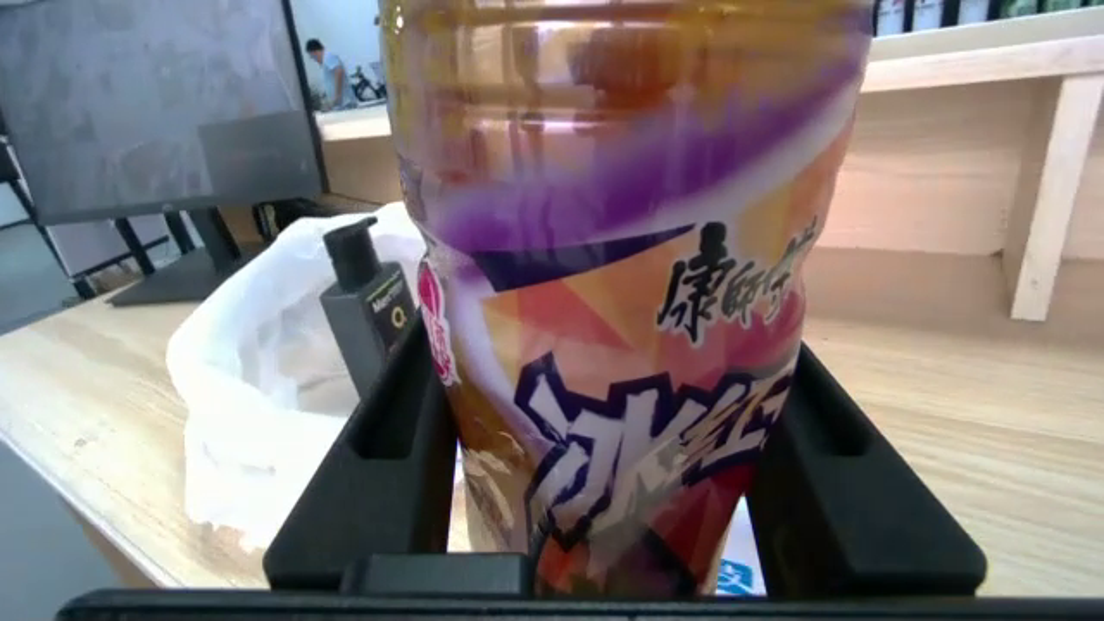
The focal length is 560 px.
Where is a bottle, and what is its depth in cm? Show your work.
Pixel: (366, 301)
Edges: (328, 321), (407, 291)
Apparent span = √((407 − 328)² + (321 − 291)²) = 85 px
True span ≈ 6.0 cm
Distance = focal length × true span ÷ apparent span = 560 × 6.0 ÷ 85 = 39.5 cm
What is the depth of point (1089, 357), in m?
0.337
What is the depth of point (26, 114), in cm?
75.9
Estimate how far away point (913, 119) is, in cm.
44.2
